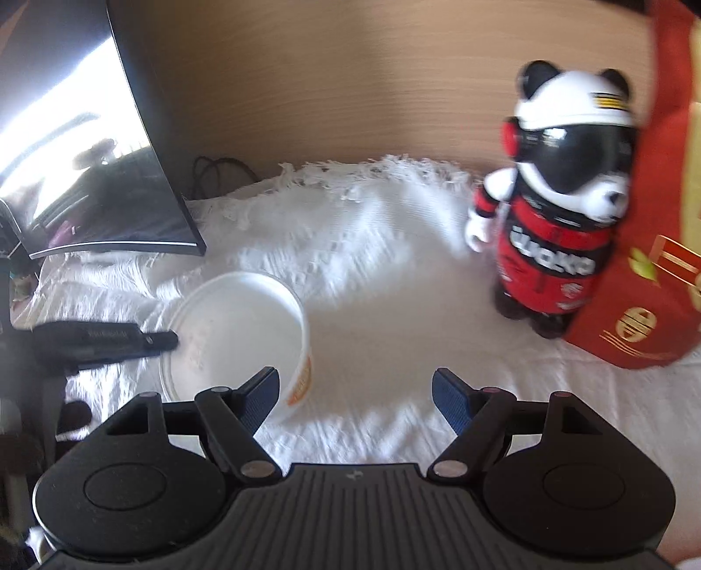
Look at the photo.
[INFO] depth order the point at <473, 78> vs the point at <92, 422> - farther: point at <92, 422>
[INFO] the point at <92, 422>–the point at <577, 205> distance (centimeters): 54.0
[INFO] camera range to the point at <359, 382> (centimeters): 29.7
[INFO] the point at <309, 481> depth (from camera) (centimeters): 5.4
